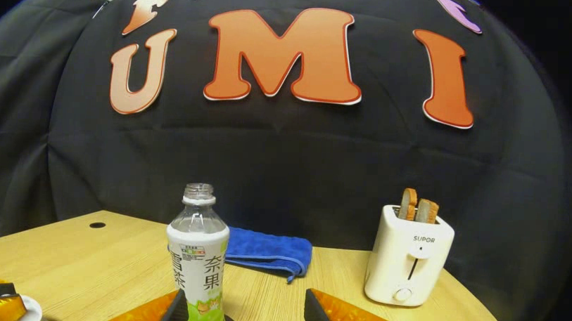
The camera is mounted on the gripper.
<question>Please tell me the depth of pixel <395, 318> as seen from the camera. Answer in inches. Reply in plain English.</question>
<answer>Pixel <395, 318> sits 9.3 inches from the camera.</answer>
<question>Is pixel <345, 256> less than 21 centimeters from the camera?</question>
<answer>no</answer>
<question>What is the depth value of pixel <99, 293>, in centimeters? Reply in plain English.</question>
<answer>Measured from the camera, pixel <99, 293> is 19.2 centimeters away.</answer>
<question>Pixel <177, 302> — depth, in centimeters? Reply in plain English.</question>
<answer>The range from the camera to pixel <177, 302> is 9.5 centimeters.</answer>
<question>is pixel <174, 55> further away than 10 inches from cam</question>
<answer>yes</answer>
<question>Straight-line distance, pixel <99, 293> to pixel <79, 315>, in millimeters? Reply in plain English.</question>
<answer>Pixel <99, 293> and pixel <79, 315> sit about 63 millimeters from each other.</answer>
